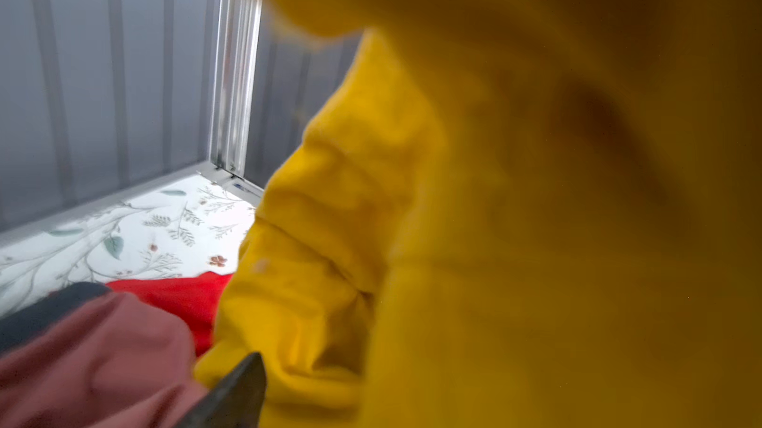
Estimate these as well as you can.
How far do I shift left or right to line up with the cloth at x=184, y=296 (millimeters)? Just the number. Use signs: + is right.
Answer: -173
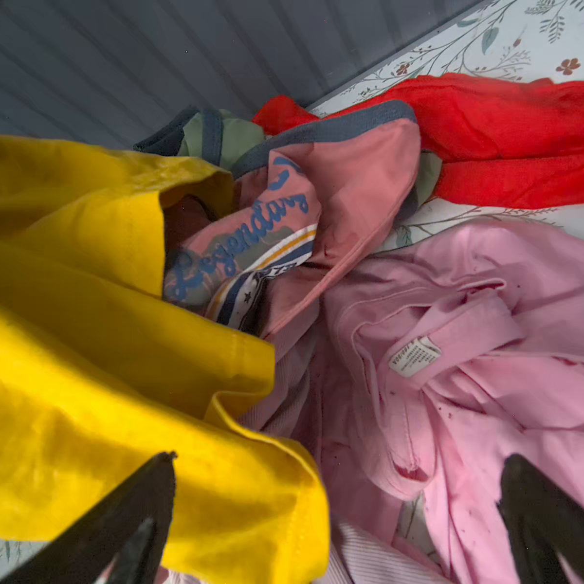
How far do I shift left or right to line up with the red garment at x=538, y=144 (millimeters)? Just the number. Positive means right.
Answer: +146
